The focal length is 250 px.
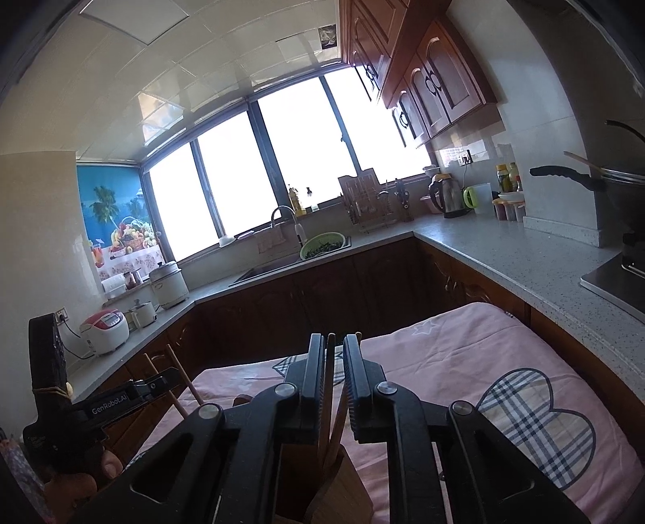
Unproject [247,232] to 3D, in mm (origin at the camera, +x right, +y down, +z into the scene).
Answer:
(-684, -372, 2021)

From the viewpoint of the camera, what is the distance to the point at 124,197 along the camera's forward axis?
65.46 inches

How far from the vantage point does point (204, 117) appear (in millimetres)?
1776

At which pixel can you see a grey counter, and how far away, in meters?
(519, 258), 0.495 meters

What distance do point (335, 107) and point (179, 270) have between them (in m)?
1.821

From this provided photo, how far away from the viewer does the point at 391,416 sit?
0.064m

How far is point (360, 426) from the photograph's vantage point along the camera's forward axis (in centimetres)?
6.3

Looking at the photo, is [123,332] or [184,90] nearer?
[123,332]

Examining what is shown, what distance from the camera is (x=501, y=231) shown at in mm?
728

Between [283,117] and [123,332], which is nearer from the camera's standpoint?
[123,332]

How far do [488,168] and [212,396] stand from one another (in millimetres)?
1600

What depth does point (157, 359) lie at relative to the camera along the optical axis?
3.397ft

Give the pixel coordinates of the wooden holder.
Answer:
(342, 491)

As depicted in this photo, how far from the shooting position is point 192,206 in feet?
6.813

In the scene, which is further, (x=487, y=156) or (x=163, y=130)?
(x=163, y=130)

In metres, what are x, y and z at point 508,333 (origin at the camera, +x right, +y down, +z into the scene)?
(0.326, 0.102, 0.353)

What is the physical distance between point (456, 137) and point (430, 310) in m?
1.105

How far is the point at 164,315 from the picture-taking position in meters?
1.362

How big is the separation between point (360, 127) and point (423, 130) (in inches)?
30.79
